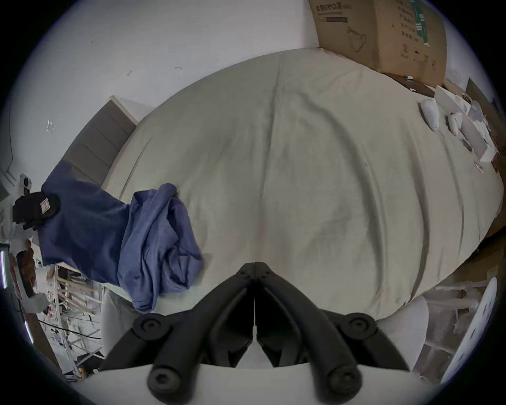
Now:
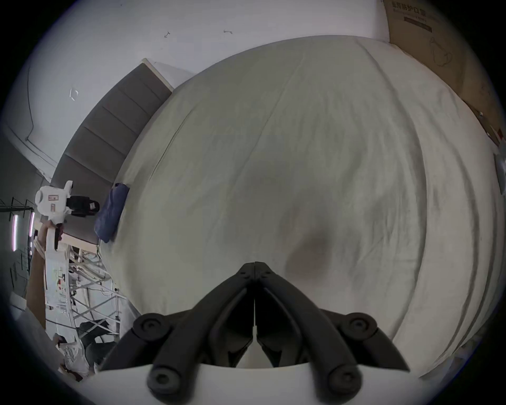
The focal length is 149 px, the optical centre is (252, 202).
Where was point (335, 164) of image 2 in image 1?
[211, 156]
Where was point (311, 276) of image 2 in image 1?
[192, 215]
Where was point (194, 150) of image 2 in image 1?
[148, 169]
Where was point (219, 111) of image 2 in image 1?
[164, 140]
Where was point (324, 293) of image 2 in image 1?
[199, 223]
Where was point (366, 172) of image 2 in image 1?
[227, 154]
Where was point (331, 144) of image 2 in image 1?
[213, 145]
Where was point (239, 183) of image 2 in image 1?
[167, 180]
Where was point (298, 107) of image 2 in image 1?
[204, 128]
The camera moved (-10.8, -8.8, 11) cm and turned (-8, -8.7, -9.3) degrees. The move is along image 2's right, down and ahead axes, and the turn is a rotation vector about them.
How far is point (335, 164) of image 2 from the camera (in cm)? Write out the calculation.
Same point in image 1: (211, 156)
Lens distortion: too large to triangulate
Estimated depth ≈ 14.2 cm
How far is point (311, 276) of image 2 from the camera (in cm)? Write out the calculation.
Same point in image 1: (192, 215)
Lens distortion: too large to triangulate
Estimated depth ≈ 11.5 cm
